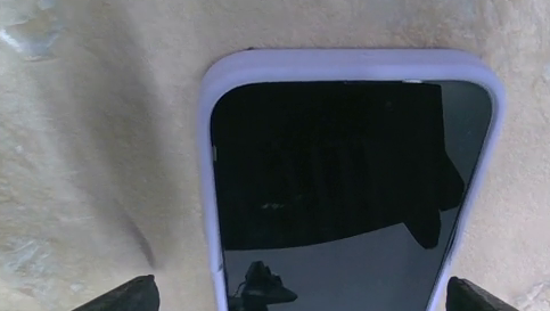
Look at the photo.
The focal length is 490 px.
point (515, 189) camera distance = 152 millimetres
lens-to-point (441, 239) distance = 146 millimetres
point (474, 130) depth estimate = 122 millimetres
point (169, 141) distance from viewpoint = 128 millimetres
